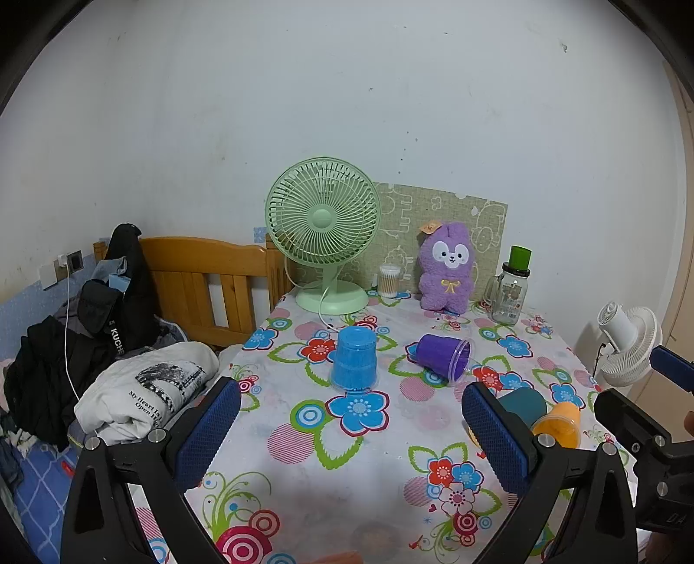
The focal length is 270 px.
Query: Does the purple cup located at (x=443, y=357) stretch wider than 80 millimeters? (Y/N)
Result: N
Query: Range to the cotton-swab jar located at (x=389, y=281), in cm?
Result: About 66.9 centimeters.
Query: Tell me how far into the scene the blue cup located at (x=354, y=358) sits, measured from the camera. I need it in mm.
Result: 349 millimeters.
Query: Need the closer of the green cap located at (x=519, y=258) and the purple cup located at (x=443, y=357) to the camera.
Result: Going with the purple cup.
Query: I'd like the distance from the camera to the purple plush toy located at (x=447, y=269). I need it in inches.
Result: Estimated at 23.2 inches.
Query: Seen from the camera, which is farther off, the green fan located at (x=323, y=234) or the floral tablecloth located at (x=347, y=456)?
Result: The farther one is the green fan.
